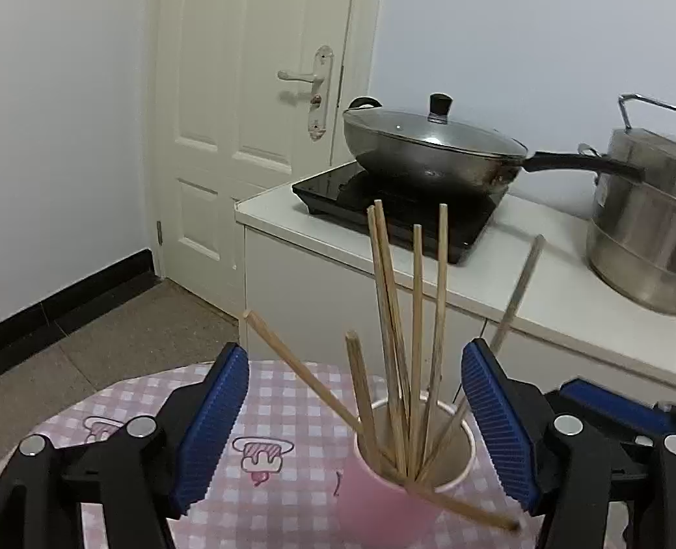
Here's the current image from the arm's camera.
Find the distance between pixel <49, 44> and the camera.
923 mm

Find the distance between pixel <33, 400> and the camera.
1014 mm

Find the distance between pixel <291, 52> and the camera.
957 mm

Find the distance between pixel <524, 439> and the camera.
78 mm

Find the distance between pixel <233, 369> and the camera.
109 mm

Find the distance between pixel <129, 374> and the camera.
1208 mm

